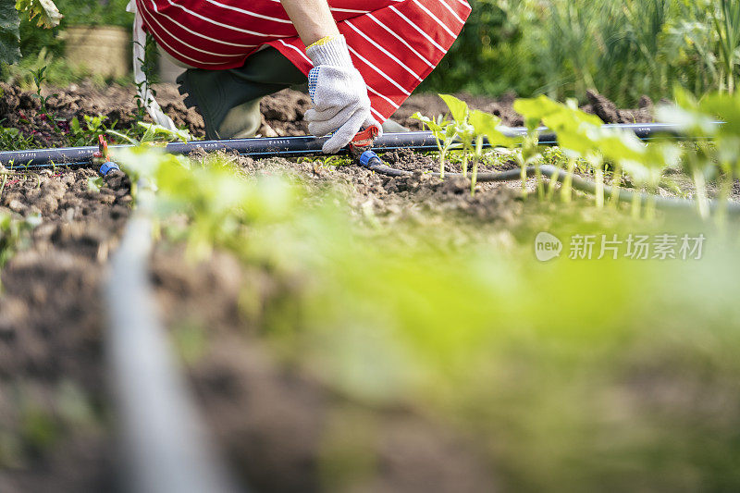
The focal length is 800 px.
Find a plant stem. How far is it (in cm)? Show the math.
Location: (724, 193)
Endpoints: (720, 226), (728, 164)
Span in the image = √((728 - 720)² + (226 - 164)²) = 63 px
Real span ≈ 6.6 cm
Distance = focal length · real span / span in the image = 800 · 6.6 / 63 = 83.8 cm
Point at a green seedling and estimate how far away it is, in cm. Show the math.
Location: (488, 132)
Endpoints: (473, 193), (490, 114)
Span in the image = √((490 - 473)² + (193 - 114)²) = 81 px
Real span ≈ 10.3 cm
Distance = focal length · real span / span in the image = 800 · 10.3 / 81 = 101.7 cm
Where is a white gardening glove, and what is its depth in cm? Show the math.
Location: (336, 94)
Endpoints: (328, 38), (343, 146)
Span in the image = √((343 - 328)² + (146 - 38)²) = 109 px
Real span ≈ 19.2 cm
Distance = focal length · real span / span in the image = 800 · 19.2 / 109 = 140.9 cm
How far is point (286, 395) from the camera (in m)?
0.62
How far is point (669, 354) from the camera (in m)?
0.67
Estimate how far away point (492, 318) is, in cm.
64.6
